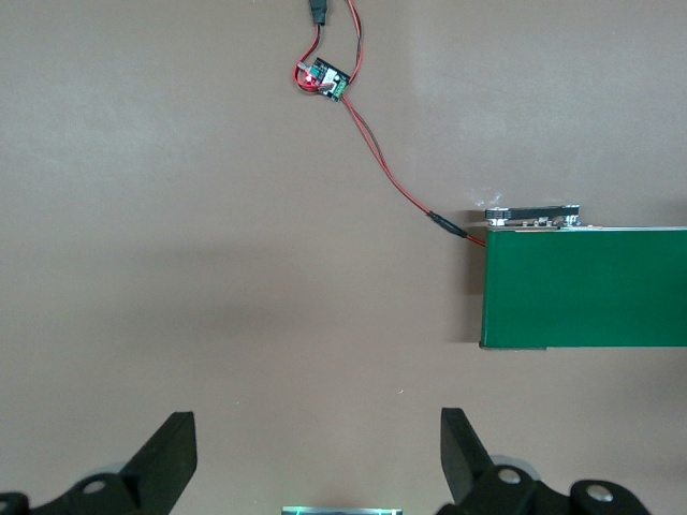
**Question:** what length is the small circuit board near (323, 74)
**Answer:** ~2.0 in

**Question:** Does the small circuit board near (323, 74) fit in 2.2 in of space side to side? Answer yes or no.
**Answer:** yes

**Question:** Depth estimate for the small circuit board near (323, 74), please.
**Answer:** ~20.4 in

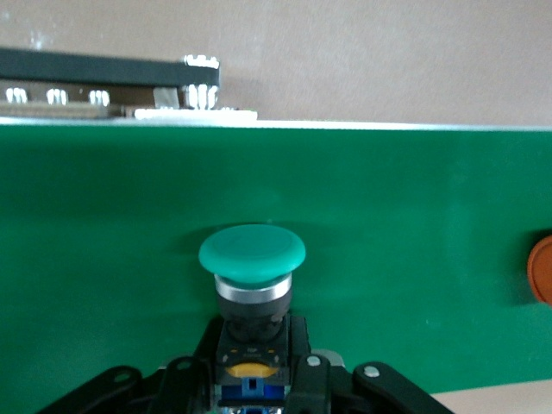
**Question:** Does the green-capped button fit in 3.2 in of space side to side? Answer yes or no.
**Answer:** yes

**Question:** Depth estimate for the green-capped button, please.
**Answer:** ~4.8 in

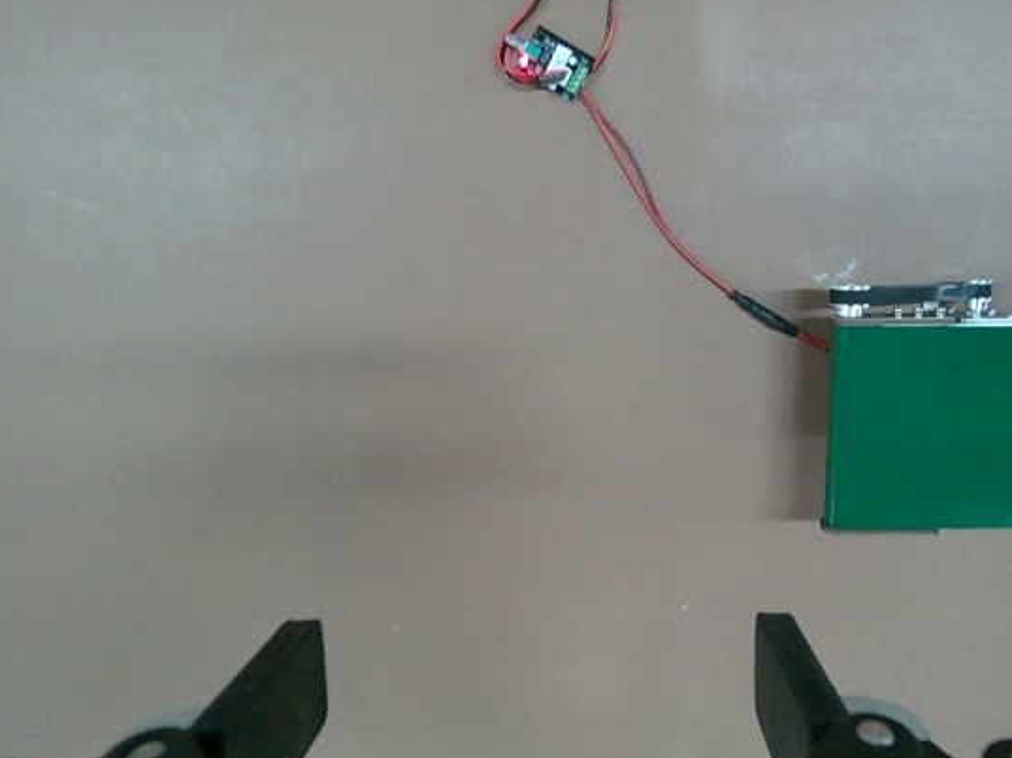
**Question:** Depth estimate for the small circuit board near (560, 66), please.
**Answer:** ~20.9 in

